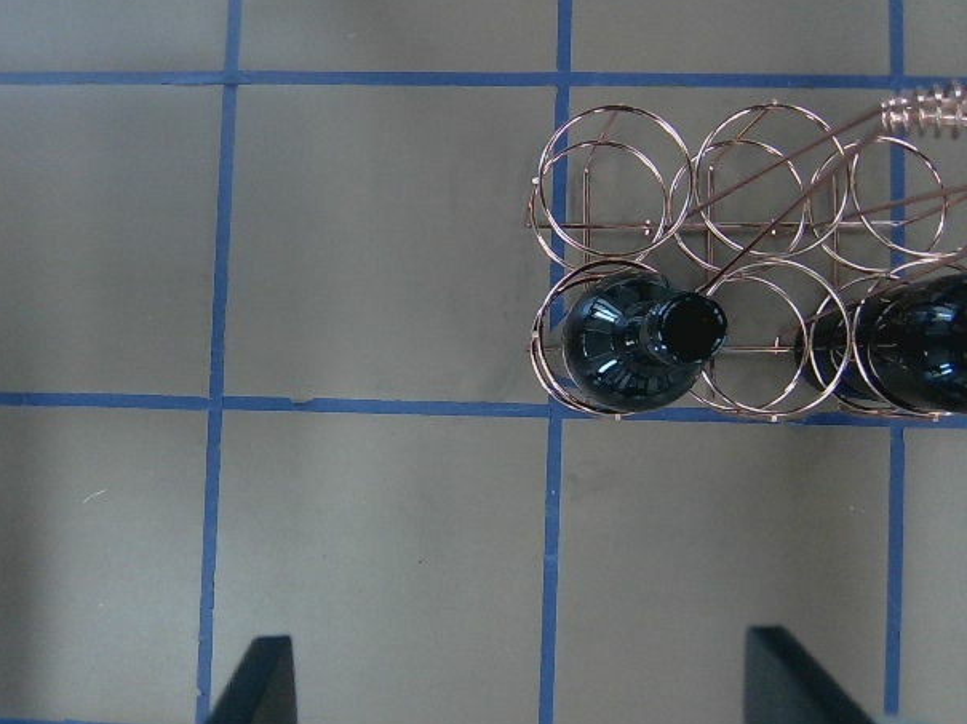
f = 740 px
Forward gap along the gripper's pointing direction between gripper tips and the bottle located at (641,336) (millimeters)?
About 139 mm.
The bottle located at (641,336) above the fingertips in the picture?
Yes.
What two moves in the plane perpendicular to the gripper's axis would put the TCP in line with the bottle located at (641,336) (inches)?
2.4 in to the right, 2.4 in up.
